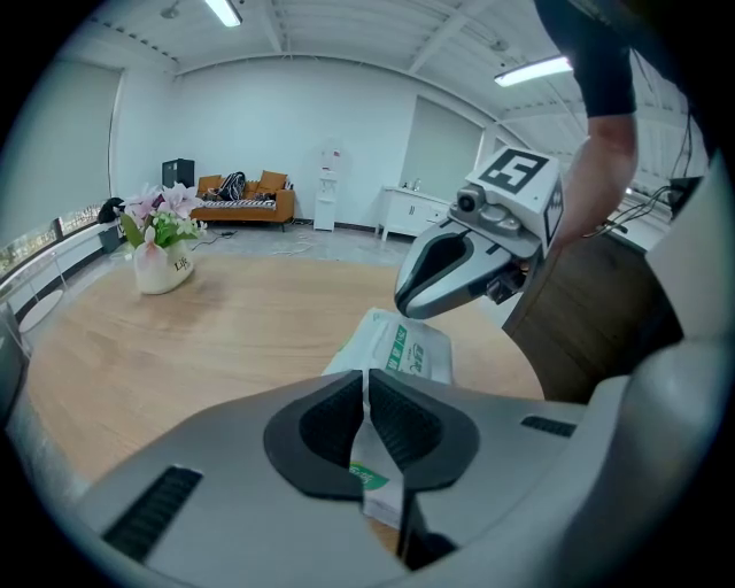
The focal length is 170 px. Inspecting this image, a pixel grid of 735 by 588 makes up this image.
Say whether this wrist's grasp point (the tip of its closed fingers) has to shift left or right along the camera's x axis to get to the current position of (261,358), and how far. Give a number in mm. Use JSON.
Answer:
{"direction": "left", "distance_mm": 138}

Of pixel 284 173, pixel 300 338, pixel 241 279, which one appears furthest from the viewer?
pixel 284 173

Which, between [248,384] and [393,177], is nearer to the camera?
[248,384]

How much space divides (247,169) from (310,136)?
1077 mm

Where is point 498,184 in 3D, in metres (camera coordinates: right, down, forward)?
(0.120, -0.093, 0.117)

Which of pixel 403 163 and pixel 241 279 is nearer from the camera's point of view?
pixel 241 279

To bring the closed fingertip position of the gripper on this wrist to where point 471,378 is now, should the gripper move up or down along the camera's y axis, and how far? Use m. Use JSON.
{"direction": "down", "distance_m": 0.071}

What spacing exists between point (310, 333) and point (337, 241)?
2.000 metres

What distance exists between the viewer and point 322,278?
372 millimetres

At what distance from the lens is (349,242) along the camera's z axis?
7.098ft

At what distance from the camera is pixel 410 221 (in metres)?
2.481

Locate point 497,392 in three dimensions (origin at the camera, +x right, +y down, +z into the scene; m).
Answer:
(0.184, 0.144, 0.181)

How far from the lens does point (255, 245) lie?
5.273 ft

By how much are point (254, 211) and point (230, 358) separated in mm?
2287

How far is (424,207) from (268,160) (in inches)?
97.09

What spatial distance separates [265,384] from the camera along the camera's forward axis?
16.5 cm

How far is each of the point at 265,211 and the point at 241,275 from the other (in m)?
2.018

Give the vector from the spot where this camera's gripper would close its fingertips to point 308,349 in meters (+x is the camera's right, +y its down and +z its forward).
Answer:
(-0.082, 0.029, 0.107)

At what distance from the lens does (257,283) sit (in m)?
0.316

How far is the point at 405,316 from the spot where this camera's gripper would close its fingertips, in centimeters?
5.9

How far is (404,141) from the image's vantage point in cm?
223.0

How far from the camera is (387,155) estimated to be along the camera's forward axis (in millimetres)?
2317

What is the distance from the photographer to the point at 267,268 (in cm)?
36.7

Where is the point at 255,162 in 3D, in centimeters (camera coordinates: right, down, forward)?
(-163.0, -189.0, 200.5)

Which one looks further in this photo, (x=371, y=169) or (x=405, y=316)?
(x=371, y=169)

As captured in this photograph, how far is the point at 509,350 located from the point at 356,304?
29.8 cm

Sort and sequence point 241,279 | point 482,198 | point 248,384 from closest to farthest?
point 482,198, point 248,384, point 241,279
